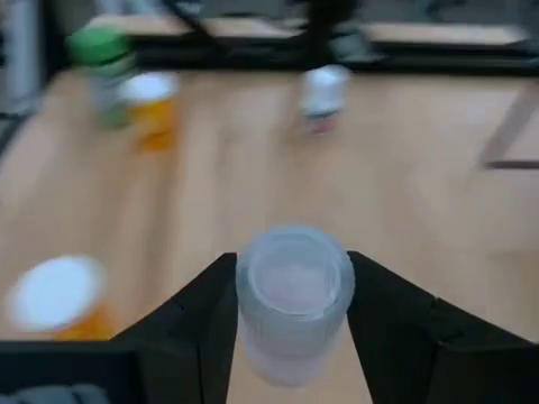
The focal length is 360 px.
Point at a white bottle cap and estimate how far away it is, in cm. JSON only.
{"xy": [325, 79], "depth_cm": 36.7}
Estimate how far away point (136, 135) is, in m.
0.40
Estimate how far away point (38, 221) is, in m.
0.31
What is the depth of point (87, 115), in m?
0.42
